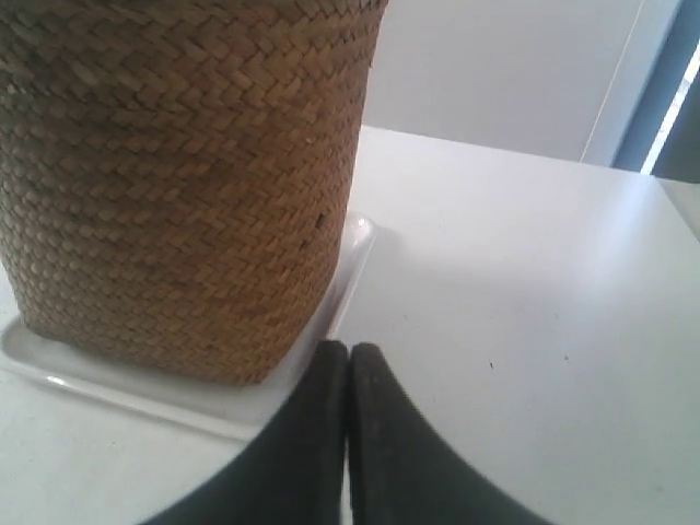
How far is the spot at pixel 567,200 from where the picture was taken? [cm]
Approximately 60.5 centimetres.

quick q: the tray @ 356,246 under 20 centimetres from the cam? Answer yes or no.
No.

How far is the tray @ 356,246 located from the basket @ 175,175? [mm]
Approximately 257 millimetres.

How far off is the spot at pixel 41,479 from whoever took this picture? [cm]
Approximately 26.7 centimetres.

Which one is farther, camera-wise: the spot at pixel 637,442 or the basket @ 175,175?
The spot at pixel 637,442.

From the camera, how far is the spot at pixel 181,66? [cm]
Approximately 20.4 centimetres.

